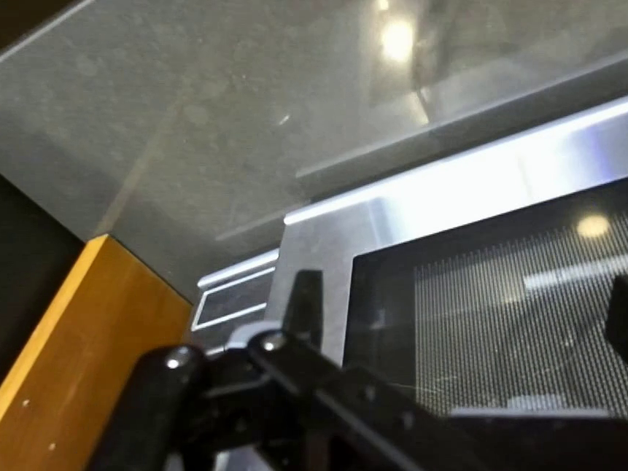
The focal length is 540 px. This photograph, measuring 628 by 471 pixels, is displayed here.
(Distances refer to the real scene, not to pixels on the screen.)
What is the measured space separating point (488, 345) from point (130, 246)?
27.8 cm

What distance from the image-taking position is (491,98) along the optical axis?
27.1 centimetres

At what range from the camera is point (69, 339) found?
0.346 meters

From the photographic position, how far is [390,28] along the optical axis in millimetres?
255

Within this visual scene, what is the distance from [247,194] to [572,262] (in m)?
0.205

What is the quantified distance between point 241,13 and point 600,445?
0.795 feet

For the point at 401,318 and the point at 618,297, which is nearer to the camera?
the point at 618,297

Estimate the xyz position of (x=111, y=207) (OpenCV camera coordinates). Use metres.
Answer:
(-0.133, -0.019, 0.372)

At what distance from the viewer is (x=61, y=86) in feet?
1.020

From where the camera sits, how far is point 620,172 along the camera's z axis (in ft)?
0.700

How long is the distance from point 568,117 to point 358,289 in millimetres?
131

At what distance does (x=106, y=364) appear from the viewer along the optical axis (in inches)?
14.15

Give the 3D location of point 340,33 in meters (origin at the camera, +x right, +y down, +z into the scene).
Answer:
(0.013, -0.098, 0.261)

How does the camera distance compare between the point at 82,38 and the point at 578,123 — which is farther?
the point at 82,38

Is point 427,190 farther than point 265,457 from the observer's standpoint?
Yes

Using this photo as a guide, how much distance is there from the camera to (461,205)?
0.828ft

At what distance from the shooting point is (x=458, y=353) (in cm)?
20.7

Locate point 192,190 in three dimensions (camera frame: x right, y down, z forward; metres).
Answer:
(-0.076, -0.028, 0.350)

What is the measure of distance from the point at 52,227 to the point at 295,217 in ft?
0.595

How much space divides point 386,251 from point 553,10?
0.136m

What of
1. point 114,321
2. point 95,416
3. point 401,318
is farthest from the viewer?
point 114,321

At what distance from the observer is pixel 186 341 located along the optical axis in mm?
348

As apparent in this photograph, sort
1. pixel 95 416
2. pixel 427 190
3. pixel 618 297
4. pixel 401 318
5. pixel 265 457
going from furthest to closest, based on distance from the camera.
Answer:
pixel 95 416 → pixel 427 190 → pixel 401 318 → pixel 618 297 → pixel 265 457
